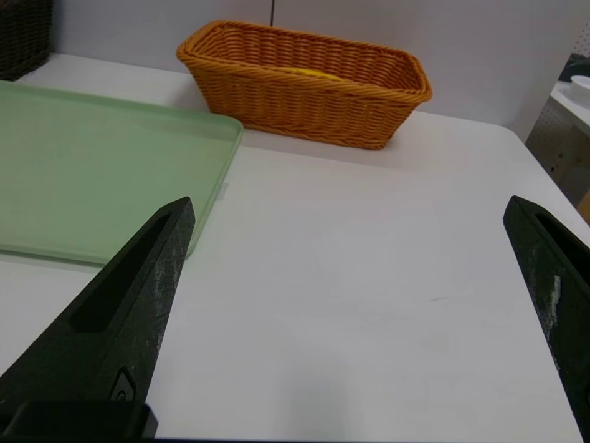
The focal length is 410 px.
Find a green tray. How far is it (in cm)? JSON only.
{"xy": [48, 167], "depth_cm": 37.2}
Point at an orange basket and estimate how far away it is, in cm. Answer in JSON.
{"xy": [311, 86], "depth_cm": 43.5}
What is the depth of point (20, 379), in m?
0.06
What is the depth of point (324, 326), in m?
0.28
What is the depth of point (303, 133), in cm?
49.9
